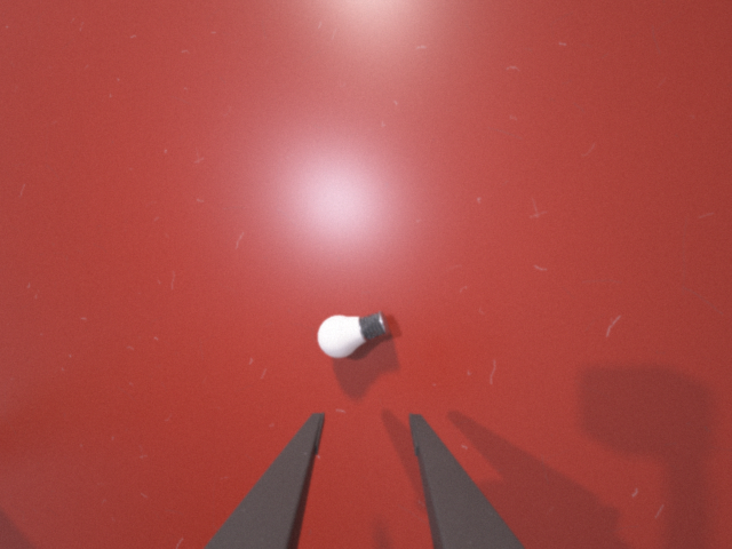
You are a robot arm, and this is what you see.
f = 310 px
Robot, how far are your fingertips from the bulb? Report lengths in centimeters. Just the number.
4.5
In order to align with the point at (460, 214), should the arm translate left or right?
right
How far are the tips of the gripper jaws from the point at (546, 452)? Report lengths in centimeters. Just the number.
10.3
